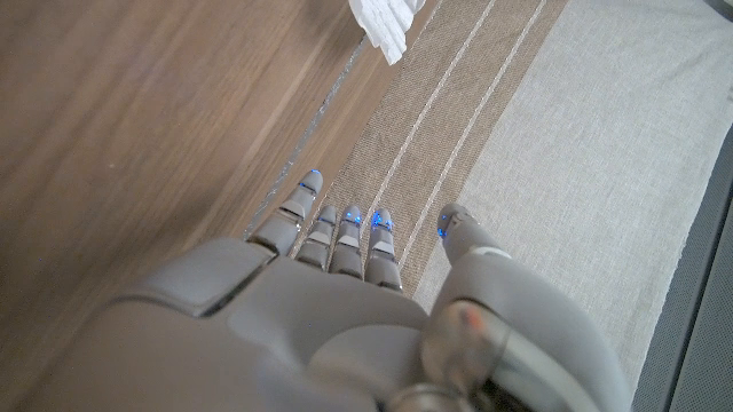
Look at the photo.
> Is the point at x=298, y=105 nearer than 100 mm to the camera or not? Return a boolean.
False
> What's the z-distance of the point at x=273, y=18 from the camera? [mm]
Looks like 155 mm.
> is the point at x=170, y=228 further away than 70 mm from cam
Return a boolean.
True
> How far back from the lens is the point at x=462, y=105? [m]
Its depth is about 0.606 m.
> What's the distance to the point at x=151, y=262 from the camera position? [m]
0.165 m.
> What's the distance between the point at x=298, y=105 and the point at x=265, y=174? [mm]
The distance is about 68 mm.
